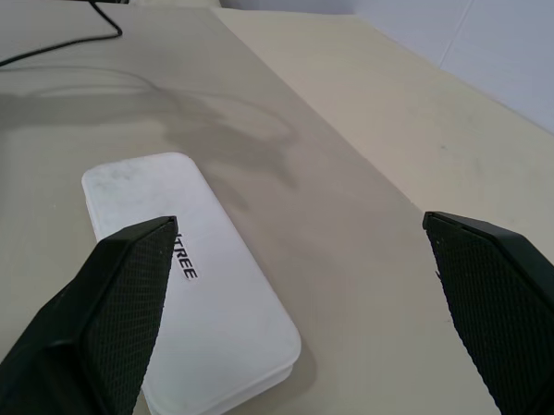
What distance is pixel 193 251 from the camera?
23.5cm

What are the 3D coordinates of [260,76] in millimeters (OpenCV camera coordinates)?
(-24, -187, 517)

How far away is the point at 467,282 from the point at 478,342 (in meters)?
0.013

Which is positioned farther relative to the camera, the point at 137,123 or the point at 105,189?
the point at 137,123

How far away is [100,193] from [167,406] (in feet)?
0.500

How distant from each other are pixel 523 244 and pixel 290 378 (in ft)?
0.555

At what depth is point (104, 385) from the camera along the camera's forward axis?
0.061 m

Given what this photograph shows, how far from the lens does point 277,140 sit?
396 millimetres

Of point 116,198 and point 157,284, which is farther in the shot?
point 116,198

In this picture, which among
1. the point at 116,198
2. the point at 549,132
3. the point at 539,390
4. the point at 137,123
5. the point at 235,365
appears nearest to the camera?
the point at 539,390

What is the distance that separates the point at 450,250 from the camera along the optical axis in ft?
0.293

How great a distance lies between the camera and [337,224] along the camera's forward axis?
1.029 feet

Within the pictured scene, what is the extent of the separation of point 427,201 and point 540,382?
1.094 ft

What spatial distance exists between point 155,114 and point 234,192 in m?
0.143

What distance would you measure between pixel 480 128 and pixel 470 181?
17.4 centimetres

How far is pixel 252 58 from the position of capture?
56.0 cm

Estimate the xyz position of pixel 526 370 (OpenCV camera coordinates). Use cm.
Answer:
(4.4, 2.8, 6.4)

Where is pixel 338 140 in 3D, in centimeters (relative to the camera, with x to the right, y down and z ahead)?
(7.1, -7.8, 42.8)

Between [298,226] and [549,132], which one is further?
[549,132]

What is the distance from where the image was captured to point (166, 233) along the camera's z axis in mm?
94

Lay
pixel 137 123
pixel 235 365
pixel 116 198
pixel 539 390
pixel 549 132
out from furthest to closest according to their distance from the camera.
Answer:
pixel 549 132, pixel 137 123, pixel 116 198, pixel 235 365, pixel 539 390

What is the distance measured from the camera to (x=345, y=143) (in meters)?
0.428

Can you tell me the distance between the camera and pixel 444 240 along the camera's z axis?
9.3cm
